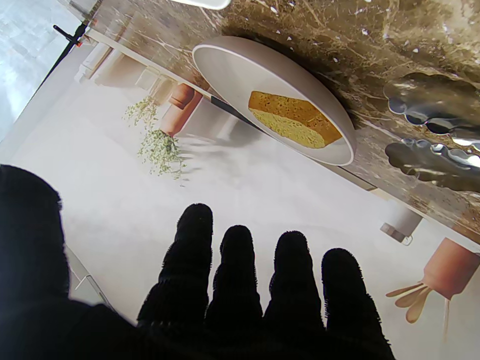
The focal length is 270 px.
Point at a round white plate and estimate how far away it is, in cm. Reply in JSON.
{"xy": [237, 75], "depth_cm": 39.2}
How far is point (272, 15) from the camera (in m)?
0.236
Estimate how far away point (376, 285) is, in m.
0.556
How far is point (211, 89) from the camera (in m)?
0.666
